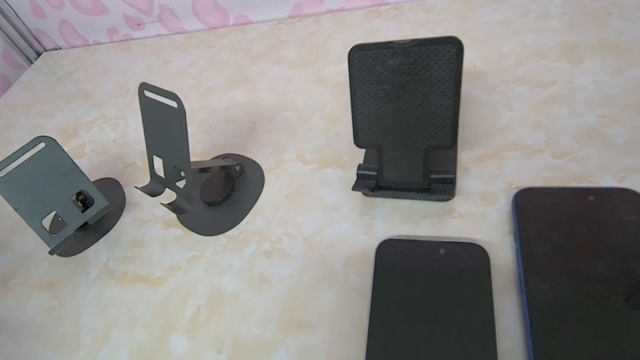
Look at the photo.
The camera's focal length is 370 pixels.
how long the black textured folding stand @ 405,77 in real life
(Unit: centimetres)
10.3 cm
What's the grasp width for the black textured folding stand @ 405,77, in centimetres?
6.7 cm
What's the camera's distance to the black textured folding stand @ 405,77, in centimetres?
22.6 cm
